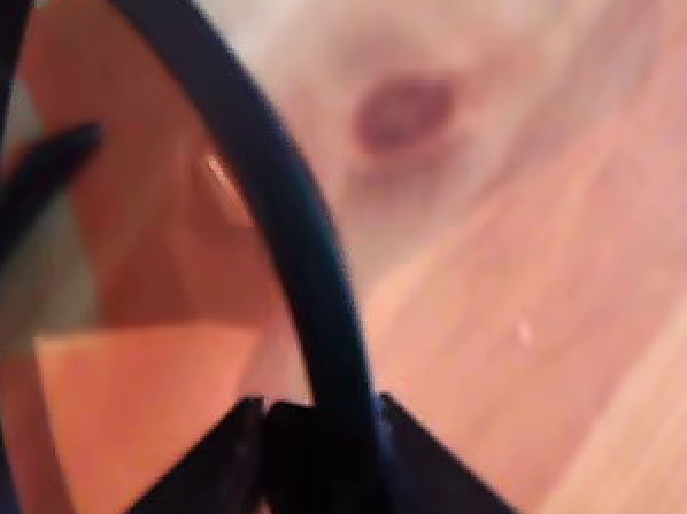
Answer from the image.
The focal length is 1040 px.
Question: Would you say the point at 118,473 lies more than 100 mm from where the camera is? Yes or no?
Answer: yes

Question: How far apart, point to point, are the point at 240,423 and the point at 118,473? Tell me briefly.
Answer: Estimated: 33 mm.

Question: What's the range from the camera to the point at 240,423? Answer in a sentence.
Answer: Its depth is about 124 mm.

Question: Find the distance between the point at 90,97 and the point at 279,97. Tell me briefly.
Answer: Roughly 26 mm.

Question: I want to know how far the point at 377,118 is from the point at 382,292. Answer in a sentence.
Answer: I get 27 mm.

